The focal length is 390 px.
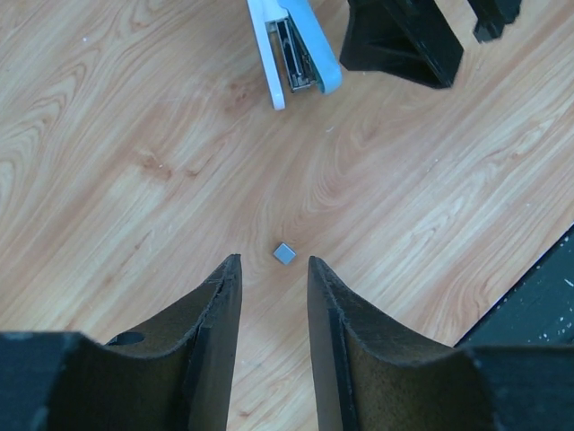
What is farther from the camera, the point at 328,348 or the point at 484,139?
the point at 484,139

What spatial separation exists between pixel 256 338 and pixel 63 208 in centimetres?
19.5

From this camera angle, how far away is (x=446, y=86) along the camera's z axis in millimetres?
200

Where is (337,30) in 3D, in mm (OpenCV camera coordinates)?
(40, -148, 312)

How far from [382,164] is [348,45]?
119 millimetres

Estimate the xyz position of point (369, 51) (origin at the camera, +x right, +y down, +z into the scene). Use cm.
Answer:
(4.6, -9.2, 22.0)

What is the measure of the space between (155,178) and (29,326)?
0.169 meters

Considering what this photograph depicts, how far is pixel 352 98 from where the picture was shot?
31.4cm

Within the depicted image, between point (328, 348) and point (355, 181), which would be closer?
point (328, 348)

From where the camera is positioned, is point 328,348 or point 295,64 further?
point 295,64

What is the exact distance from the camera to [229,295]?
0.102 metres

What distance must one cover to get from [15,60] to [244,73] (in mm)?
189

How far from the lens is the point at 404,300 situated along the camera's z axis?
1.059ft

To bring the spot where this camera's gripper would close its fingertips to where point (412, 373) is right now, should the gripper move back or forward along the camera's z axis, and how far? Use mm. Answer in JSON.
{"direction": "back", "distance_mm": 105}

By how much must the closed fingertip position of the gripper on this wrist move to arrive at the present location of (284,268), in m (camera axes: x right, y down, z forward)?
(0.003, 0.025, 0.172)

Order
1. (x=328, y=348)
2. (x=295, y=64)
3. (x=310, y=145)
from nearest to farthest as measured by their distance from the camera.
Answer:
1. (x=328, y=348)
2. (x=295, y=64)
3. (x=310, y=145)

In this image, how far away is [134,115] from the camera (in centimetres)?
31.4

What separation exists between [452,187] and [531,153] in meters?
0.069

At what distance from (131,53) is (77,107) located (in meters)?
0.063

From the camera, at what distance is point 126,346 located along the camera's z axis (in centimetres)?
6.5

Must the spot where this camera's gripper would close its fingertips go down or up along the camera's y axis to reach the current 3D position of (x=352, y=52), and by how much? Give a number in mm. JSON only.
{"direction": "up", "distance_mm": 113}

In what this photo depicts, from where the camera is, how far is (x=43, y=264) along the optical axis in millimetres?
320

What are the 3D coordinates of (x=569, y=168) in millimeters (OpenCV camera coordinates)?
(230, -38, 318)

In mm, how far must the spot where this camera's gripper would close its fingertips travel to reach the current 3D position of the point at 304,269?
175

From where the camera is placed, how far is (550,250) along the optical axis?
12.73 inches

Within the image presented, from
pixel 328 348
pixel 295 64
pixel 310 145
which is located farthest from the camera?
pixel 310 145

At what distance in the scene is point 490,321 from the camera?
1.058 feet
